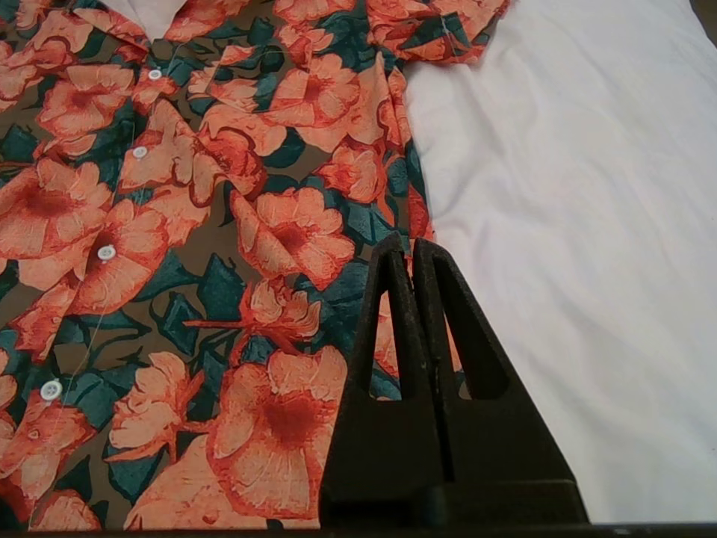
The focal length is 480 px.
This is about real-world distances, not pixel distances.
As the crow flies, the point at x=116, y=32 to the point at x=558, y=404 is 0.534 m.
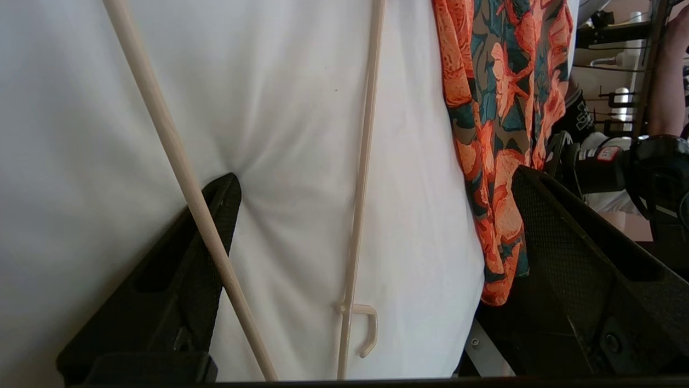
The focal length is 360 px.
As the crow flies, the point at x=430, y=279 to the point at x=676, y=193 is 0.582 m.
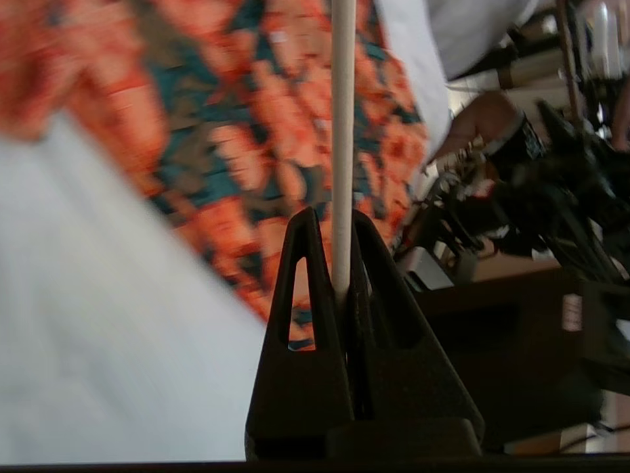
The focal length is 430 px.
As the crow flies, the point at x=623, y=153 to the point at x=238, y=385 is 0.576 m.
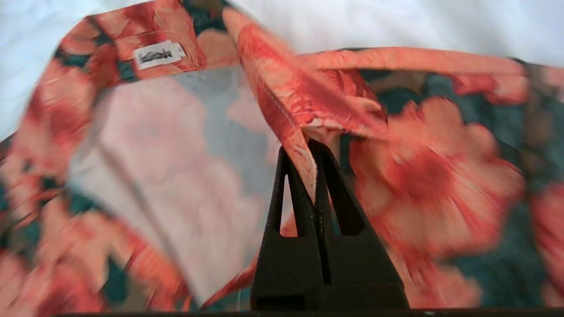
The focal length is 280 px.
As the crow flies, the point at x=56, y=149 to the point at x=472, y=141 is 0.317 m.
